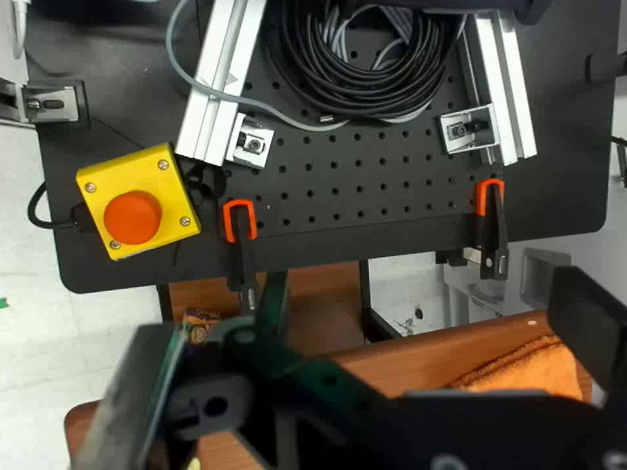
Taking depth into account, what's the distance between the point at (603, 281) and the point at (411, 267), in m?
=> 0.680 meters
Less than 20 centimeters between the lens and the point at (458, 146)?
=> no
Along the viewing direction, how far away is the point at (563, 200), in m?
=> 0.557 meters
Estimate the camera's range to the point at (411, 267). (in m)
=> 1.434 meters
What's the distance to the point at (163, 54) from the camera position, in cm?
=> 42.8 centimeters
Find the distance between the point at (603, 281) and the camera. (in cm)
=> 78.2 centimeters
